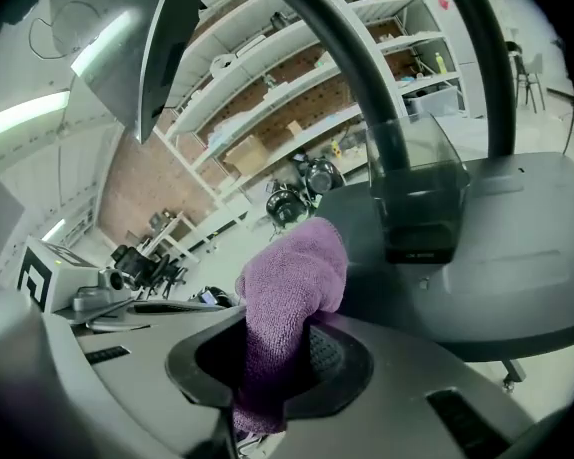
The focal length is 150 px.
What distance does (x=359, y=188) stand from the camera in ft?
0.815

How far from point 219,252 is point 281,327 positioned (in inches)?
86.52

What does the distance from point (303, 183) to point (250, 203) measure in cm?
105.3

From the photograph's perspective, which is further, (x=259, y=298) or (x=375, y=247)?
(x=375, y=247)

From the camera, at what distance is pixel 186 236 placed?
271.1cm

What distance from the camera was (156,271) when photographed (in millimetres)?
1724

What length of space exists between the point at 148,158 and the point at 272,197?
2361mm

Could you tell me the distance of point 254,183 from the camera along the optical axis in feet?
6.846

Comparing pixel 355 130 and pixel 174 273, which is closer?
pixel 355 130

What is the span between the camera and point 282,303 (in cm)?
7.9

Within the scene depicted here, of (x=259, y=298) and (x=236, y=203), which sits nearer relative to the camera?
(x=259, y=298)

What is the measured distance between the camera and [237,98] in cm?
140.0

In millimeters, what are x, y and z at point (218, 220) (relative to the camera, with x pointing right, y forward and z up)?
(-1190, 2474, 160)

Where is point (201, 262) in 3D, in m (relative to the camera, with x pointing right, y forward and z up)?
(-1.355, 2.161, -0.527)

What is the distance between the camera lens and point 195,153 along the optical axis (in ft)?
5.828

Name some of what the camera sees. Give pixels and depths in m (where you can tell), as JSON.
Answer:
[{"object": "dark box", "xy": [417, 199]}, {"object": "cloth", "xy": [287, 303], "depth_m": 0.079}]

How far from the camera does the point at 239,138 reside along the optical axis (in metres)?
1.700

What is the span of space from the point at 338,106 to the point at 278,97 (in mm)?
947
